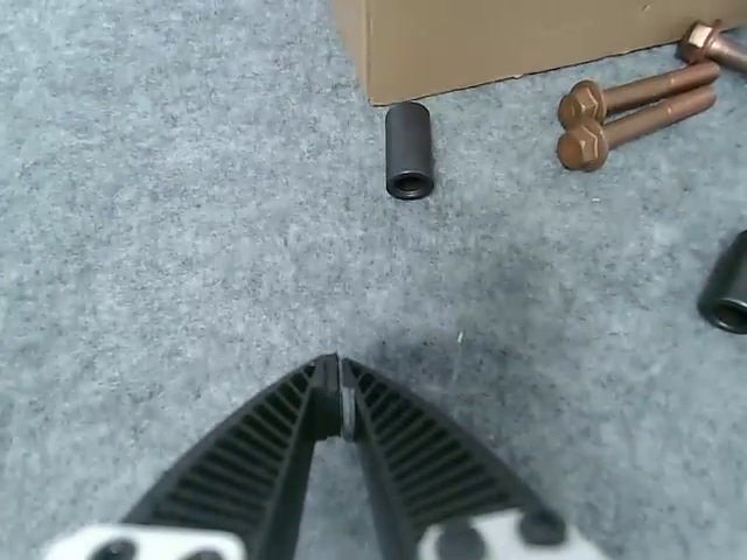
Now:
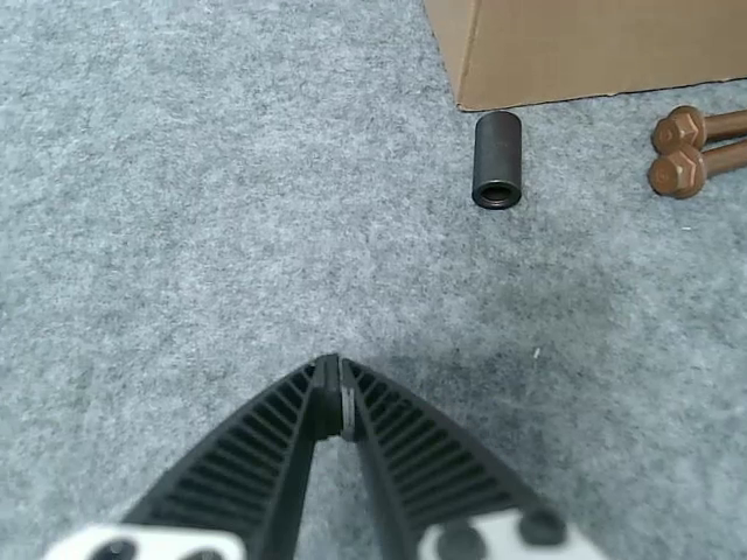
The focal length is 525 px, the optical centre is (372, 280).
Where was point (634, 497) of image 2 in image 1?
[564, 466]
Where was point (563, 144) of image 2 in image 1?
[474, 128]
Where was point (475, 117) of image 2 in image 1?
[386, 110]
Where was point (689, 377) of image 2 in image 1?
[608, 343]
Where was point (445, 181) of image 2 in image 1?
[361, 176]
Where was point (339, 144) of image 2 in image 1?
[252, 149]
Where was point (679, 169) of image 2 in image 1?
[582, 143]
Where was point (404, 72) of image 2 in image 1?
[313, 72]
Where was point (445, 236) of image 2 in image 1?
[363, 231]
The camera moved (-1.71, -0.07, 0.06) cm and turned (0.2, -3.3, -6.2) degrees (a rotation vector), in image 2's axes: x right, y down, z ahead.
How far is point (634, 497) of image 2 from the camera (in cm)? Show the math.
In image 1: (564, 466)
Lens distortion: small
Without the rotation = (564, 466) rotated by (-0.2, 3.3, 6.2) degrees = (577, 494)
Disparity in x = 577 - 634 = -57 px
Pixels from centre = 577 - 372 = 205 px
Depth = (focal length · move right - pixels from centre · move ahead) / disparity = (525 · (-1.71) - 205 · 0.06) / (-57) = (-897.75 - 12.3) / (-57) = -910.05 / (-57) = 16.0 cm
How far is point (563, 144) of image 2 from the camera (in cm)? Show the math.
In image 1: (474, 128)
Lens distortion: small
Without the rotation = (474, 128) rotated by (-0.2, 3.3, 6.2) degrees = (522, 142)
Disparity in x = 522 - 563 = -41 px
Pixels from centre = 522 - 372 = 150 px
Depth = (focal length · move right - pixels from centre · move ahead) / disparity = (525 · (-1.71) - 150 · 0.06) / (-41) = (-897.75 - 9) / (-41) = -906.75 / (-41) = 22.1 cm
